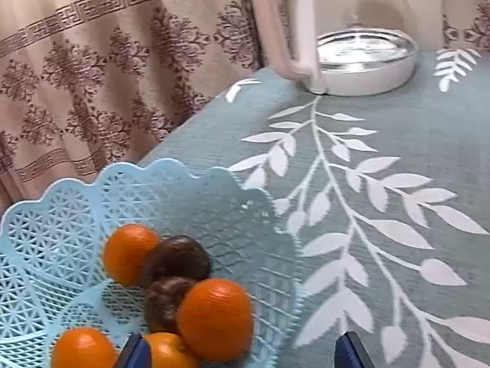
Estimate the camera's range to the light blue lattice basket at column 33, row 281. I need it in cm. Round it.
25
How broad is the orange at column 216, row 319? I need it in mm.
34
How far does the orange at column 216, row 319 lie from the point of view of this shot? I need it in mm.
172
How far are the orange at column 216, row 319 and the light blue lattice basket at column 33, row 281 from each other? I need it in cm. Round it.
15
